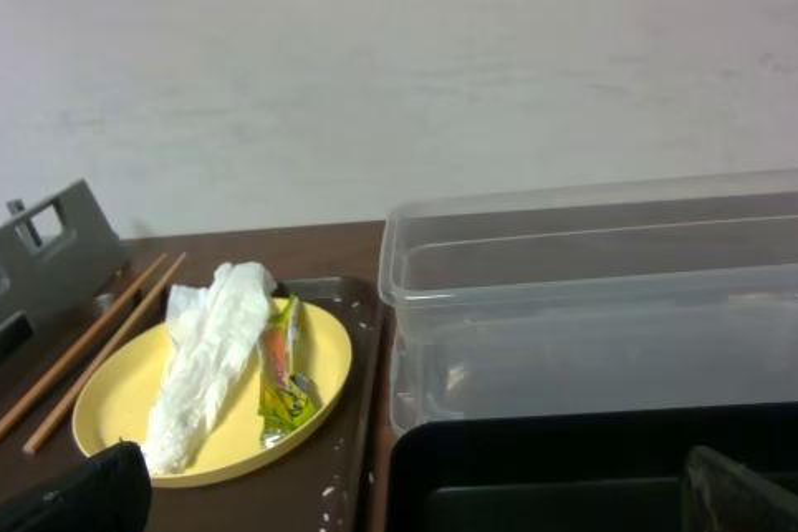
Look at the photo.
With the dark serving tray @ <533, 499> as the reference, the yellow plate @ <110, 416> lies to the left in the picture.
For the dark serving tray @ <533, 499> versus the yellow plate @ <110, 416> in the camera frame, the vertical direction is down.
